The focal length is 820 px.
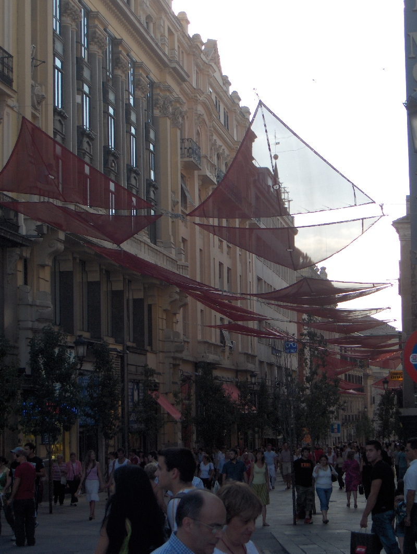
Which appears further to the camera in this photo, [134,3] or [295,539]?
[134,3]

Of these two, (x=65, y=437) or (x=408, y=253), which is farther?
(x=408, y=253)

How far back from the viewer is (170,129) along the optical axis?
41.5 meters

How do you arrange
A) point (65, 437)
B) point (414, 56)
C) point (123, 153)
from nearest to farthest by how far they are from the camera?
point (414, 56) < point (65, 437) < point (123, 153)

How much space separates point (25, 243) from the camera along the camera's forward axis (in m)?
24.5

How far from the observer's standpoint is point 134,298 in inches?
1448

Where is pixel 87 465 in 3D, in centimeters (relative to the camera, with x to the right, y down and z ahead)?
(-300, 465, 2028)

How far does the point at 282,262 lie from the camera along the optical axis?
1514cm

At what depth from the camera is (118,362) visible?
3303 centimetres

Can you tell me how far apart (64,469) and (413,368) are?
16.7 metres

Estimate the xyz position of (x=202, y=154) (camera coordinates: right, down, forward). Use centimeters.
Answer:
(-36, -735, 4928)

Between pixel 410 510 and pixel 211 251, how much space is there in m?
41.2

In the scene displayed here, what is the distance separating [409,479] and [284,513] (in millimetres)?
12974

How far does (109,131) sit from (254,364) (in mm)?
27623

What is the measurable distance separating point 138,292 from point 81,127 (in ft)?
30.1

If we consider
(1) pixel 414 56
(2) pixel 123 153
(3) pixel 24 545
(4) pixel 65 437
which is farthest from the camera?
(2) pixel 123 153

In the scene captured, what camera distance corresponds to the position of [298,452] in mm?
27297

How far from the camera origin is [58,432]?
74.9ft

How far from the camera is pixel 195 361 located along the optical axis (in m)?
44.6

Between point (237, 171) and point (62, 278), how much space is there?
15.8 m

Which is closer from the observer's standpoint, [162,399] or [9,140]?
[9,140]

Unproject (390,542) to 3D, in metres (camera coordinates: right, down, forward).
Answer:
(2.01, 2.93, 9.05)

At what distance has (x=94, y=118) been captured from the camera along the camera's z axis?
105ft
